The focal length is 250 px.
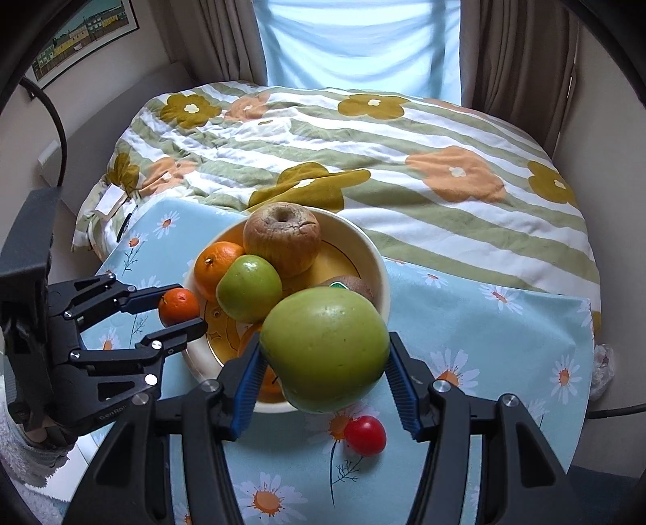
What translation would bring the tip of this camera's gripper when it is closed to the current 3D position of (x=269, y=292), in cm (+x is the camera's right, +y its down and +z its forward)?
(-4.1, -2.4, 5.1)

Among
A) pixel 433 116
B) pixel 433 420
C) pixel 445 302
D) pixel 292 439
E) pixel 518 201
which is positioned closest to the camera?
pixel 433 420

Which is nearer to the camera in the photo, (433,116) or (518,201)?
(518,201)

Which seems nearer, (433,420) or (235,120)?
(433,420)

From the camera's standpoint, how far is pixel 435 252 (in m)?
0.456

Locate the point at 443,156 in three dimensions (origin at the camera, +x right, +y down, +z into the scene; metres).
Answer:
(0.343, -0.341, 0.594)

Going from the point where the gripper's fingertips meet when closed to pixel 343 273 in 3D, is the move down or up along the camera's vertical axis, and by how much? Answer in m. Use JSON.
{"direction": "up", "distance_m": 0.039}

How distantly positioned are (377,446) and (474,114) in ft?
3.702

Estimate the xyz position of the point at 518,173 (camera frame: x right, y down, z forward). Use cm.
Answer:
(60.7, -31.7, 54.5)

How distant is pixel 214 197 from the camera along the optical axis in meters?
0.648

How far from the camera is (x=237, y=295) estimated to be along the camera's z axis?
0.172 m

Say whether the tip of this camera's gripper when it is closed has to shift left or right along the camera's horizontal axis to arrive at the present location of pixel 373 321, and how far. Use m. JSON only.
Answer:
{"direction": "right", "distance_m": 0.018}

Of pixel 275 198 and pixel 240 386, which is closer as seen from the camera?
pixel 240 386

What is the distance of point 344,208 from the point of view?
0.535 m

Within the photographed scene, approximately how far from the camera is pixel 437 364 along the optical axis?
0.193 meters

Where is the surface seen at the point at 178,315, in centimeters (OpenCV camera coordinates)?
(-11.0, 3.0, 16.4)

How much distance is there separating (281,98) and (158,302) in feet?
3.490

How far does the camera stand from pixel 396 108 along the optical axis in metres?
0.736

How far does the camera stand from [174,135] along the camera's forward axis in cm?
83.0

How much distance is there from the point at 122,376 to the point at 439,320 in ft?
0.837

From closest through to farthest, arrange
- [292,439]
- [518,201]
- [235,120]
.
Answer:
[292,439] < [518,201] < [235,120]

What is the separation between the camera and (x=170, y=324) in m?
0.165

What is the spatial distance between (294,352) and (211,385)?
3.3 cm

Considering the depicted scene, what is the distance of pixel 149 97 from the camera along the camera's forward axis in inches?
32.81

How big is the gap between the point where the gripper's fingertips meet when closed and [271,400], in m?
0.082

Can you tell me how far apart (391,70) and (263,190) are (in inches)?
41.21

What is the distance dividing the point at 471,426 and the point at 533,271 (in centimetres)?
50.2
